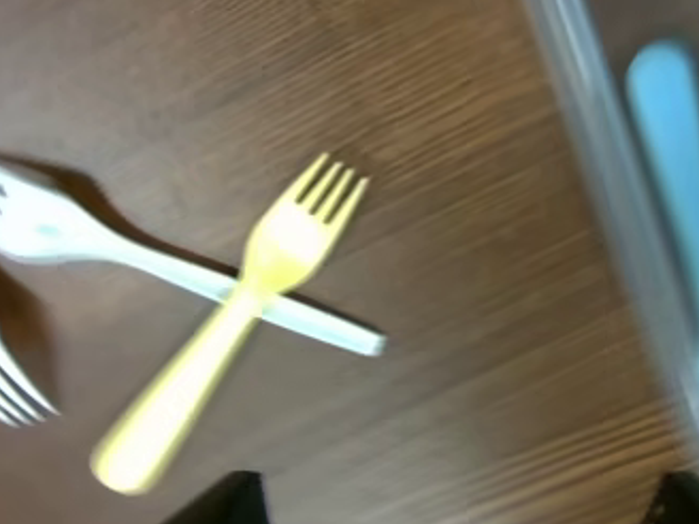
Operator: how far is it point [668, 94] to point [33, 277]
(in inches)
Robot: 9.5 in
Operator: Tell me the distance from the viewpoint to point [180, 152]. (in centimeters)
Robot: About 25.9 cm from the camera.
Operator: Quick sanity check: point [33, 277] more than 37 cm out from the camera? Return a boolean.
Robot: false
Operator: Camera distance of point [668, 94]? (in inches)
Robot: The camera is 9.0 in from point [668, 94].
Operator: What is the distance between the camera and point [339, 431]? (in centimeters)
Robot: Point [339, 431] sits about 27.8 cm away.
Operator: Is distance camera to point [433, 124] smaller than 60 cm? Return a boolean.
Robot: true
